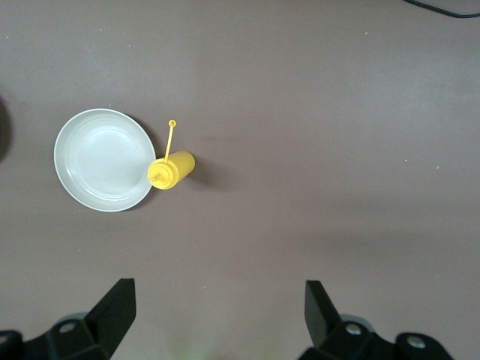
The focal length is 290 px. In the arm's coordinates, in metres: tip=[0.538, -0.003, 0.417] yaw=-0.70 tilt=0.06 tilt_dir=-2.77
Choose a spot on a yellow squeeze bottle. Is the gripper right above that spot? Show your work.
Yellow squeeze bottle: at (167, 170)
Spot straight below the gripper: (240, 176)
Gap right in the image ≈ -0.101 m
Gap up in the image ≈ 0.033 m
Image right, in the arm's axes = (cos(yaw), sin(yaw)) = (cos(-0.70), sin(-0.70)) = (0.765, -0.644)
Image up, in the arm's axes = (-sin(yaw), cos(yaw)) = (0.644, 0.765)
Move = gap right × image right + gap up × image up = -0.101 × (0.765, -0.644) + 0.033 × (0.644, 0.765) = (-0.056, 0.090) m
Goal = tip + move = (0.538, -0.003) + (-0.056, 0.090) = (0.482, 0.087) m
Distance to move = √((-0.056)² + 0.090²) = 0.106 m
Lined up (within 0.02 m)? 0.106 ≥ 0.02, so no
